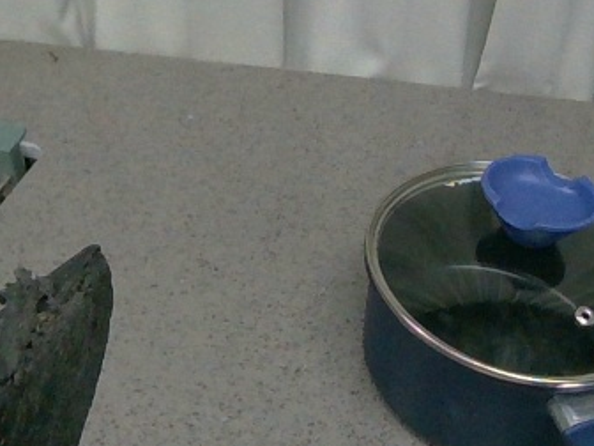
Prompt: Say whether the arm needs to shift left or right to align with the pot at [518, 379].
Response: It's right for the pot at [518, 379].

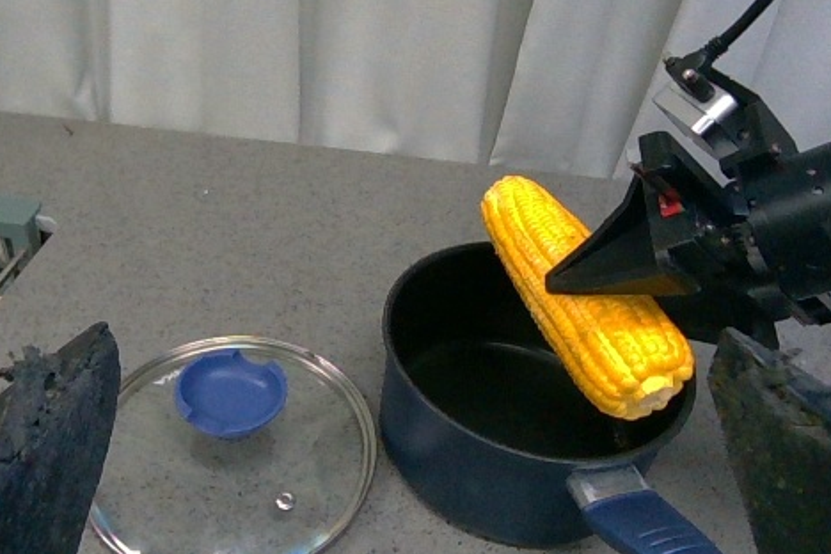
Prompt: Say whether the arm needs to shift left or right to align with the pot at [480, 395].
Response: It's right for the pot at [480, 395].

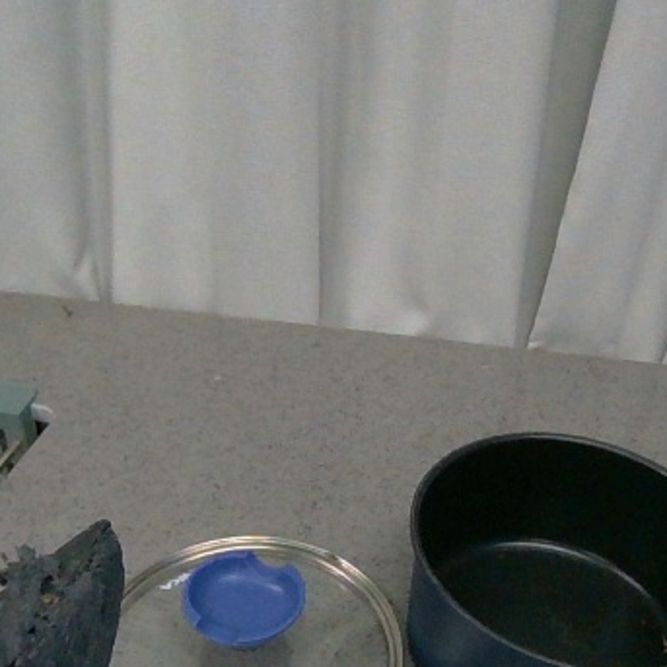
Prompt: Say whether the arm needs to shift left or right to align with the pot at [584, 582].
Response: It's right for the pot at [584, 582].

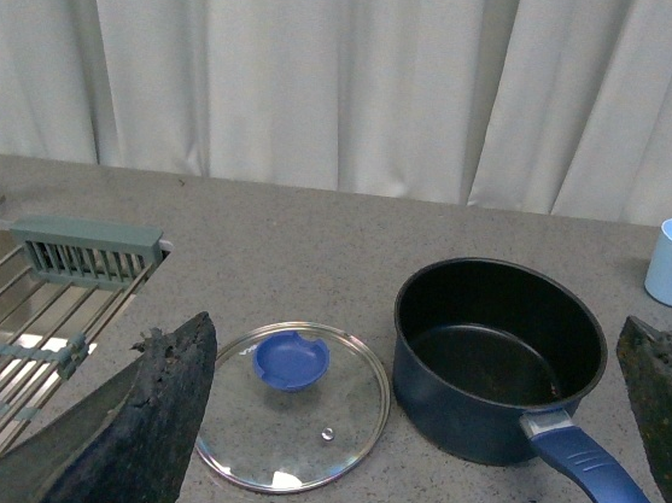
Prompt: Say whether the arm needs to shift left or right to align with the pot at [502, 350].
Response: It's right for the pot at [502, 350].

